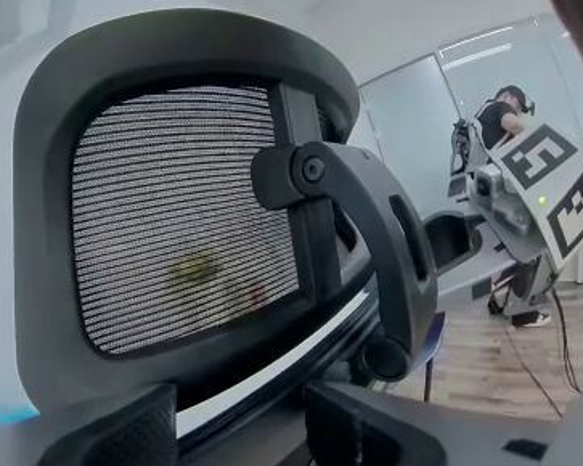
Input: How far from the camera would you say the spot at (79, 209) is?
A. 38 mm
B. 151 mm
C. 76 mm
D. 19 mm
Output: C
Input: Can you tell how far the spot at (397, 94) is from the camera?
A. 3066 mm
B. 2156 mm
C. 4359 mm
Output: B
Input: Compared with the spot at (108, 386), is the spot at (363, 100) closer to the camera?
A. No
B. Yes
Output: A
Input: From the camera, how far is the spot at (45, 201)?
A. 36 mm
B. 63 mm
Output: B
Input: How far is the spot at (124, 318) from where the picture was taken?
A. 39 mm
B. 169 mm
C. 18 mm
D. 81 mm
Output: D
